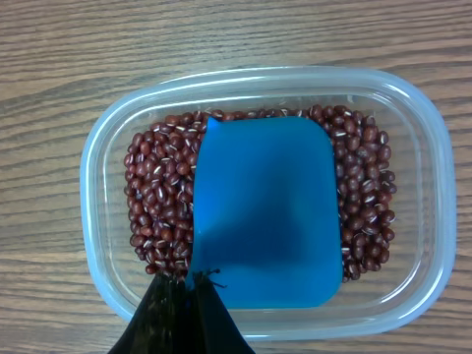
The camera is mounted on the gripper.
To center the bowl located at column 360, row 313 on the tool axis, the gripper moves 7.6cm right and 4.4cm down.
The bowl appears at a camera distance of 14.1cm.
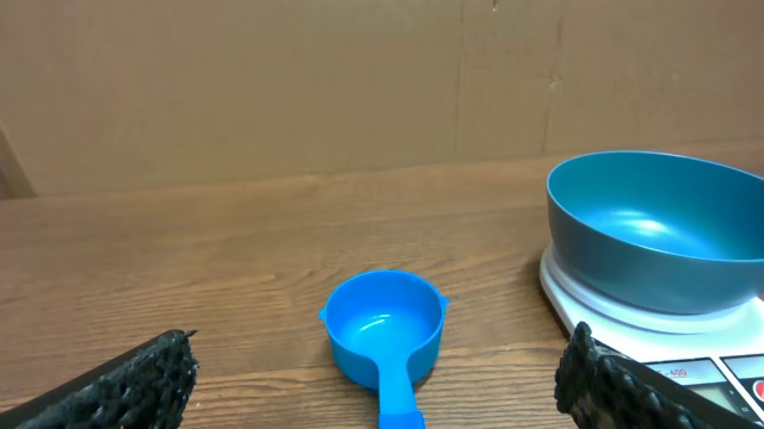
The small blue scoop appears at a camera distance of 32.4cm.
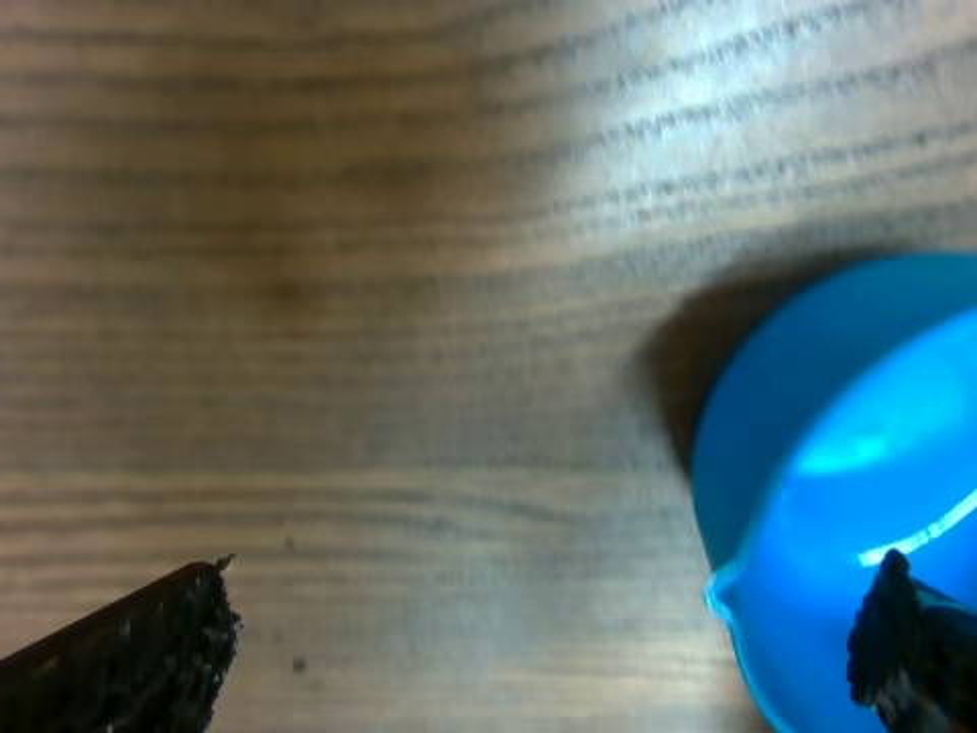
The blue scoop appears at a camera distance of 13.5cm.
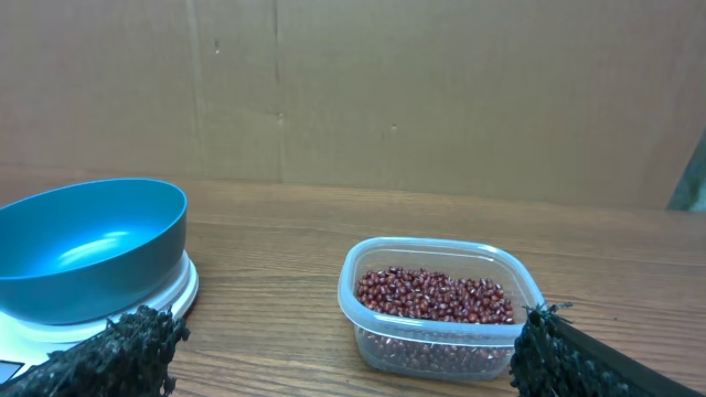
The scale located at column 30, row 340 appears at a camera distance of 27.7cm.
